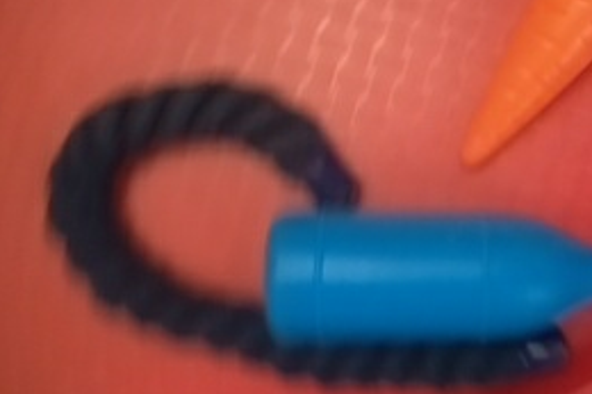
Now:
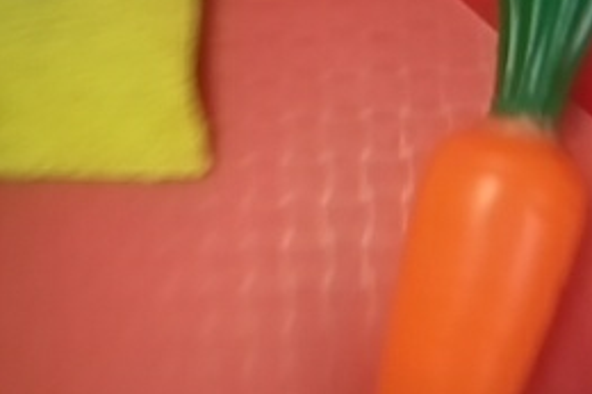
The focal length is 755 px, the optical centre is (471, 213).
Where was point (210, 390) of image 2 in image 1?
out of view
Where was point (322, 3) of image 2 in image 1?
out of view
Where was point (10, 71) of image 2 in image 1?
out of view
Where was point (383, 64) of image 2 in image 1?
out of view
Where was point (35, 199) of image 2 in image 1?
out of view
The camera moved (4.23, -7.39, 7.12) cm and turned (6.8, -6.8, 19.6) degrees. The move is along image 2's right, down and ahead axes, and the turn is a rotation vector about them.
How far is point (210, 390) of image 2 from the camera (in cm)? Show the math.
Match in image 1: out of view, so can't triangulate
Estimated depth ≈ 15.5 cm
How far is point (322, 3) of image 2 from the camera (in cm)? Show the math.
Match in image 1: out of view, so can't triangulate
Estimated depth ≈ 15.9 cm
